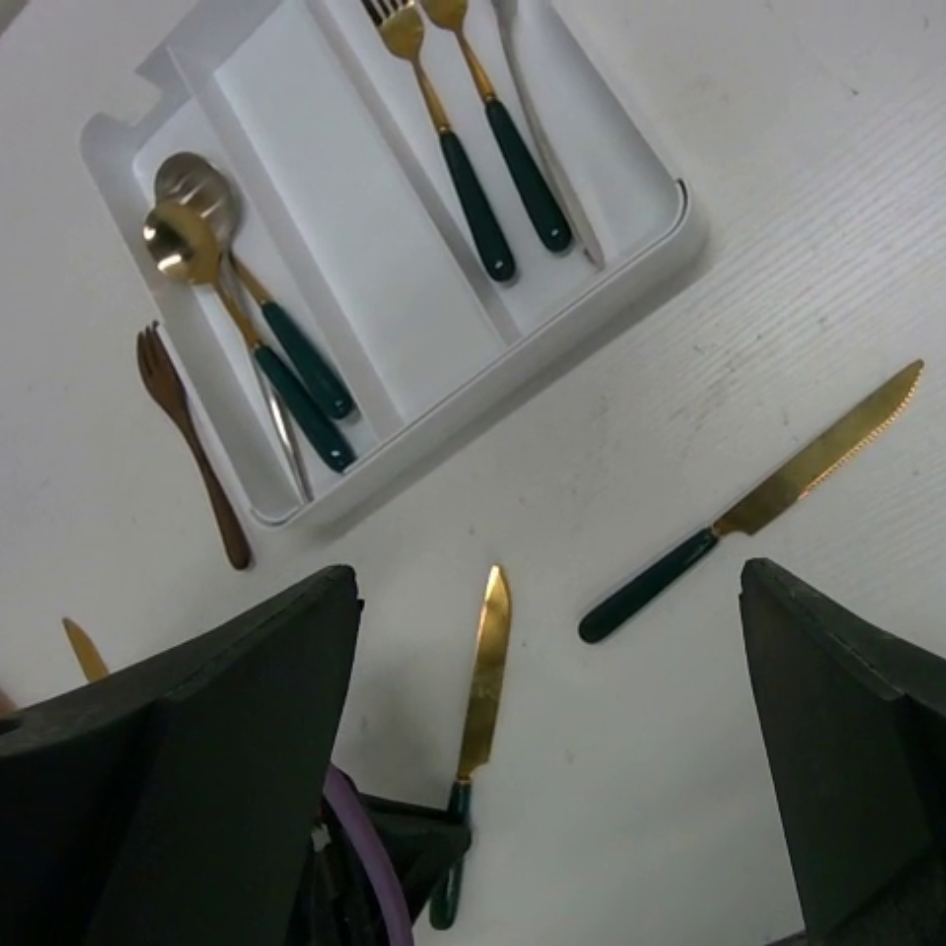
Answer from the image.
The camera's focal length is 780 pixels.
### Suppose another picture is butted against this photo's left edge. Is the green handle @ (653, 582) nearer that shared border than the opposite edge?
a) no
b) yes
a

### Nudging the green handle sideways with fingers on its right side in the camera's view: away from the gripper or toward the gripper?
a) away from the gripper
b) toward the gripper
b

